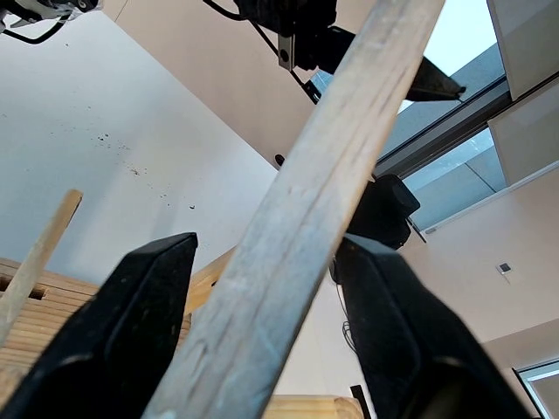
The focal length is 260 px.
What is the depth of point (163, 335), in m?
0.075
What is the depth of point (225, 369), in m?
0.066
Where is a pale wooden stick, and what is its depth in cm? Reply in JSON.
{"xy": [224, 373], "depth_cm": 6.6}
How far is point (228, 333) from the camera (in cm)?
6.8
